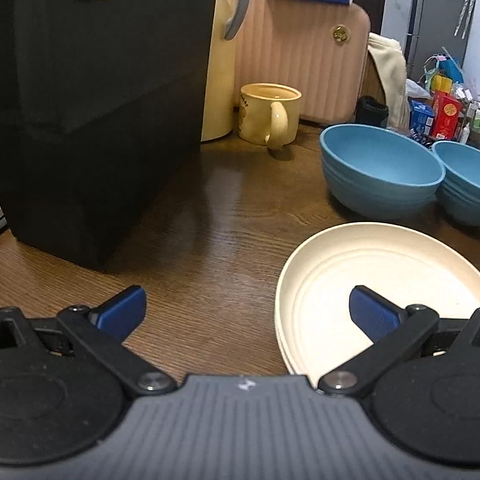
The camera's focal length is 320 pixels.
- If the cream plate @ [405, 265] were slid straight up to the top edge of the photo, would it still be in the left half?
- no
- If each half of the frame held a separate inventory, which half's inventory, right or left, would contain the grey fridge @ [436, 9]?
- right
